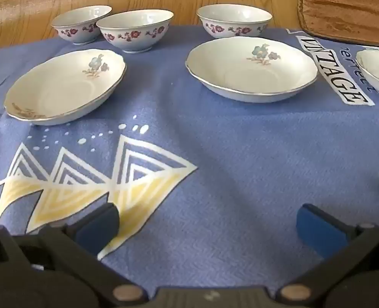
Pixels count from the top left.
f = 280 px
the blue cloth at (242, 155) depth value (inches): 7.1
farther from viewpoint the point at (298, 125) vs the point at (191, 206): point at (298, 125)
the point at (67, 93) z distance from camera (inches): 9.6
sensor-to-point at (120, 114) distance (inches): 8.6
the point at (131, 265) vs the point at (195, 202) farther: point at (195, 202)
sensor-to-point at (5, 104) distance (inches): 8.1
